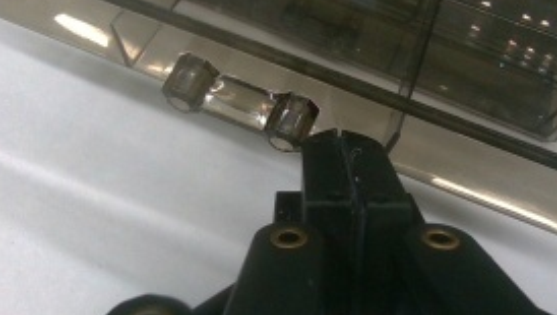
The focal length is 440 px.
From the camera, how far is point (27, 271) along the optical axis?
15.6cm

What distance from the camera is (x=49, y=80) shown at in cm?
19.3

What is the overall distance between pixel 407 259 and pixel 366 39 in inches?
5.56

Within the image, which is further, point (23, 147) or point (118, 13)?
point (23, 147)

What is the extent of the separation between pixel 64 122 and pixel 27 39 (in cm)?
5.1

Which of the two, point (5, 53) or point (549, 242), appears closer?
point (549, 242)

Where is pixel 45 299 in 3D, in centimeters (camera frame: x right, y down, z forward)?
(-7.8, 4.8, 15.2)

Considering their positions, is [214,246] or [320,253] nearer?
[320,253]

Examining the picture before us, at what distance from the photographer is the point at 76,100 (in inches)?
7.46

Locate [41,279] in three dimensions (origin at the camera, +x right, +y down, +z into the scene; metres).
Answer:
(-0.081, 0.042, 0.155)

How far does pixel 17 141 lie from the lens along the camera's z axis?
178 mm

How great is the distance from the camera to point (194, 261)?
0.162 meters

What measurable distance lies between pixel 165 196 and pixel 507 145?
0.125 m

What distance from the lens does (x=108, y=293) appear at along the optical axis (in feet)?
0.508

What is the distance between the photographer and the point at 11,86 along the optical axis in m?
0.190

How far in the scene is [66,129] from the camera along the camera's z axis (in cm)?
18.3
